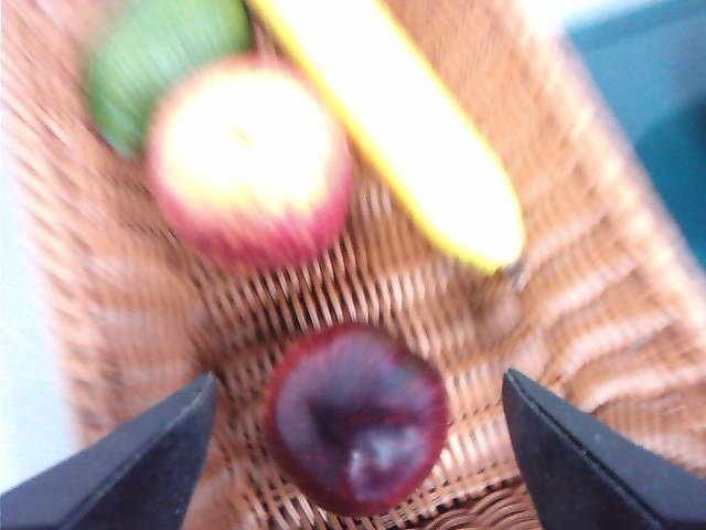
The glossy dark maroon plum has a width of 0.056 m.
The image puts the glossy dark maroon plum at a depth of 0.146 m.
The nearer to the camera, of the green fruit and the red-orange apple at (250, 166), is the red-orange apple.
